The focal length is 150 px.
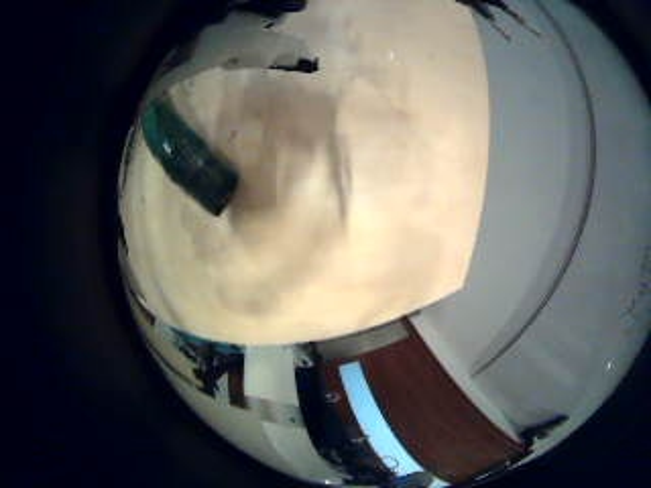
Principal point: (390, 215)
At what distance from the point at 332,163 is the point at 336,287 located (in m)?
0.123

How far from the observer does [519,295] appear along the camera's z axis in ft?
1.616

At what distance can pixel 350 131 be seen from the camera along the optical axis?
109 millimetres

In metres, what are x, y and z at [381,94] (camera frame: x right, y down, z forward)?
(-0.008, -0.101, 0.107)

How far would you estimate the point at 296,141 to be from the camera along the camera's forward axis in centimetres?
9.4

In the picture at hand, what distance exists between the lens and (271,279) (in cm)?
11.5

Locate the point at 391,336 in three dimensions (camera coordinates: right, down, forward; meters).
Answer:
(0.007, 1.198, 1.253)

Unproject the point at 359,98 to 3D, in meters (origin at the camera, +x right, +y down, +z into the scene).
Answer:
(-0.025, -0.093, 0.102)

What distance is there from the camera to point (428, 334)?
45.23 inches

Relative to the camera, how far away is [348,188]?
12.3 cm

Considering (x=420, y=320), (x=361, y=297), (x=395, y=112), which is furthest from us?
(x=420, y=320)

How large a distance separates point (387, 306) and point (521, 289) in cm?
67.7

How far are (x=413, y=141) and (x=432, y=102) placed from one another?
0.047 meters

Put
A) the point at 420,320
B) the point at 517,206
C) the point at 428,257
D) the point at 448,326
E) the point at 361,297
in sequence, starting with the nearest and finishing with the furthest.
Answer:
1. the point at 361,297
2. the point at 428,257
3. the point at 517,206
4. the point at 448,326
5. the point at 420,320

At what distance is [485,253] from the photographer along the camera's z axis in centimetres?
66.4

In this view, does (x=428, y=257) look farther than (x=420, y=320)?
No

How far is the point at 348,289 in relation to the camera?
15.4cm

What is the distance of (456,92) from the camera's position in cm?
13.3

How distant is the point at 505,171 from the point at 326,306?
2.307 ft

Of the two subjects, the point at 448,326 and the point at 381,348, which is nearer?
the point at 448,326

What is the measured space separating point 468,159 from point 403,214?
10.7 cm

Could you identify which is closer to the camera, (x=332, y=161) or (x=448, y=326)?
(x=332, y=161)

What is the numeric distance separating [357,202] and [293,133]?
0.246ft
